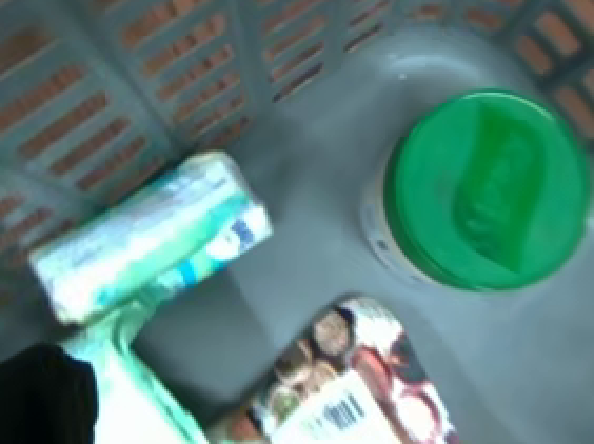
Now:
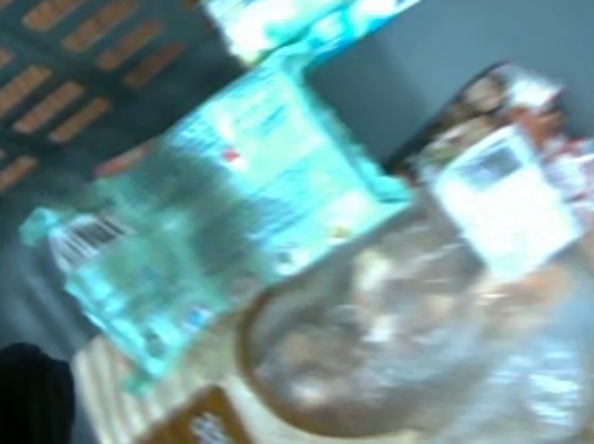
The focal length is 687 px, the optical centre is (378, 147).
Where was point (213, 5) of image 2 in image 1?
[42, 265]
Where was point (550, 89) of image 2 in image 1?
[395, 328]
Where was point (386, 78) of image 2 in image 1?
[233, 310]
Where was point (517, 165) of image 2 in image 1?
[358, 415]
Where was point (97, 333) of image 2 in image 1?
out of view
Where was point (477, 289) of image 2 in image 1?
out of view
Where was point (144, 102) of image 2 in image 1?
out of view
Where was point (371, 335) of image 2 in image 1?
out of view
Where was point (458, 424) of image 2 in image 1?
out of view
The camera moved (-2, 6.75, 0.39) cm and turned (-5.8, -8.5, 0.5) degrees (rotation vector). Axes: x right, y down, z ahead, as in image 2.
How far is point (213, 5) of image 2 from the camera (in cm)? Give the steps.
Same point in image 1: (42, 265)
Lens distortion: small
Corrected for the turn = (42, 265) rotated by (5.8, 8.5, -0.5) degrees = (164, 192)
Shift in y = 192 − 5 = 187 px
Pixels from centre = 192 − 147 = 45 px
Depth = (focal length × move down − pixels from centre × move ahead) ÷ shift = (687 × 6.75 − 45 × 0.39) ÷ 187 = (4637.25 − 17.55) ÷ 187 = 4619.7 ÷ 187 = 24.7 cm
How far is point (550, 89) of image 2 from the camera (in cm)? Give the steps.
Same point in image 1: (395, 328)
Lens distortion: small
Corrected for the turn = (395, 328) rotated by (5.8, 8.5, -0.5) degrees = (498, 257)
Shift in y = 257 − 89 = 168 px
Pixels from centre = 257 − 147 = 110 px
Depth = (focal length × move down − pixels from centre × move ahead) ÷ shift = (687 × 6.75 − 110 × 0.39) ÷ 168 = (4637.25 − 42.9) ÷ 168 = 4594.35 ÷ 168 = 27.3 cm
